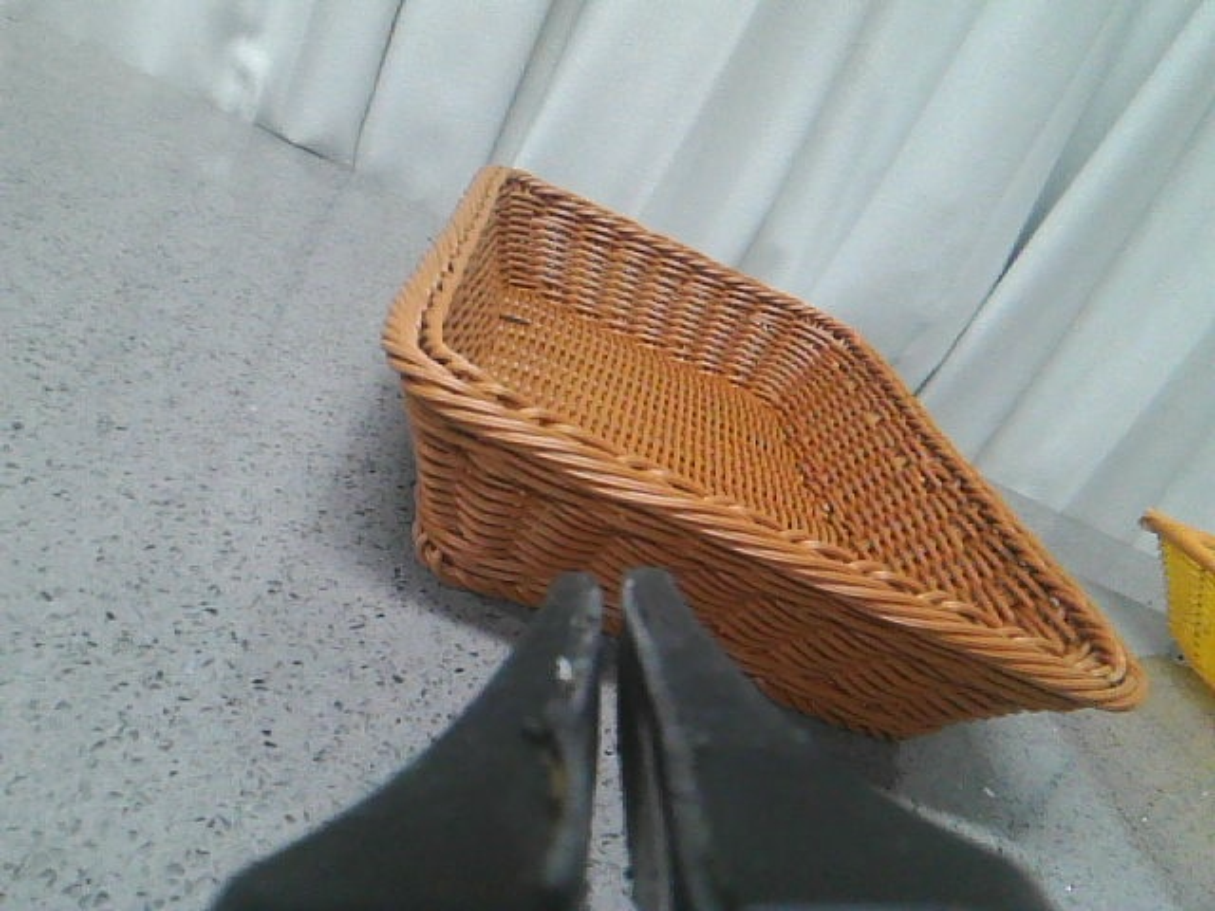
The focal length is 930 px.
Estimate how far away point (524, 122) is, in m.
0.608
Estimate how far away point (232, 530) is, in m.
0.247
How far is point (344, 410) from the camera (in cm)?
32.9
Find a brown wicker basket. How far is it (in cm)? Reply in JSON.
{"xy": [741, 458], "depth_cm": 45.0}
